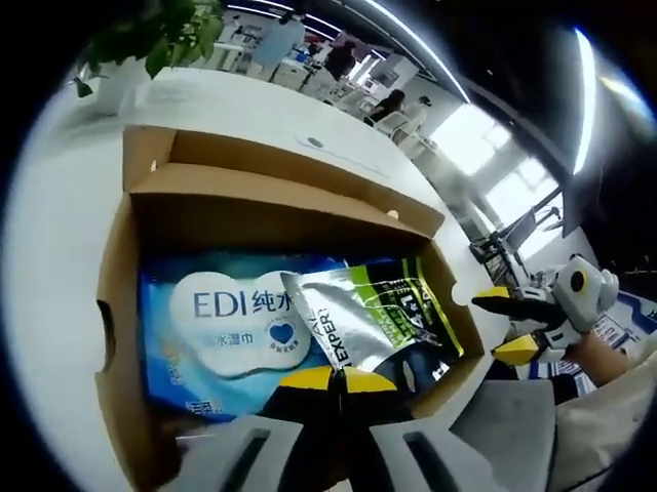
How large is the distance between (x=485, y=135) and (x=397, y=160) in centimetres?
456.1

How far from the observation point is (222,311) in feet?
0.404

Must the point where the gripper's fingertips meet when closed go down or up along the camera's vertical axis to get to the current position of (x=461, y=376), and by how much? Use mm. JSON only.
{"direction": "down", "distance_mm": 52}

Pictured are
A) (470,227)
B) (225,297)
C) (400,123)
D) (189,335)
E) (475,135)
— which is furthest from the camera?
(475,135)

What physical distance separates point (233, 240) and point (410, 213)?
0.751 feet

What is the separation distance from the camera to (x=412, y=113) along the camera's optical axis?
2.524 metres

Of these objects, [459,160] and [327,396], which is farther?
[459,160]

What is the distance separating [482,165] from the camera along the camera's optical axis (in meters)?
3.449

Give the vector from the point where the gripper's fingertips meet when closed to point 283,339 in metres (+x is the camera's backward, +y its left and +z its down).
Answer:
(-0.011, 0.034, -0.002)

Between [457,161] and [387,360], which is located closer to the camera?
[387,360]

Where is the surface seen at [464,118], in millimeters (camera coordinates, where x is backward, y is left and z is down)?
(-3492, -2930, -3475)

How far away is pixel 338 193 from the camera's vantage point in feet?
1.043

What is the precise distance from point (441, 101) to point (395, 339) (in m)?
6.009

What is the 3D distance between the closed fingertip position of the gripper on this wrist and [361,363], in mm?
20

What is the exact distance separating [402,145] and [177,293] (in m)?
3.927

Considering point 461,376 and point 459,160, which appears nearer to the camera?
point 461,376

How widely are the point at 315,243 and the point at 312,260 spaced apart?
0.015 metres

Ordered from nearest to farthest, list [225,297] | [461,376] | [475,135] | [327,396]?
[327,396]
[225,297]
[461,376]
[475,135]

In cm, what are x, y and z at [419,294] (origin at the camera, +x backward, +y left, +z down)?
(-19.1, -7.5, 2.6)

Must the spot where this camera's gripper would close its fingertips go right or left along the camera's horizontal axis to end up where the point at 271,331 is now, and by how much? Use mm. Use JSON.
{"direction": "left", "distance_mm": 42}

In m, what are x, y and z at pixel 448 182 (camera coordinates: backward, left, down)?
(-4.043, -2.396, -1.851)

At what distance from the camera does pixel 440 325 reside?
0.589ft

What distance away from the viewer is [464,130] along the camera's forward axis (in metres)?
3.571

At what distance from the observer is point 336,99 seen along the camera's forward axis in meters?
1.897

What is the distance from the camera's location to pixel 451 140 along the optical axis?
382.8 cm

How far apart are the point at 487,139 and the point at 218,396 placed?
538.7 centimetres

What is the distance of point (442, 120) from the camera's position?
12.519 ft
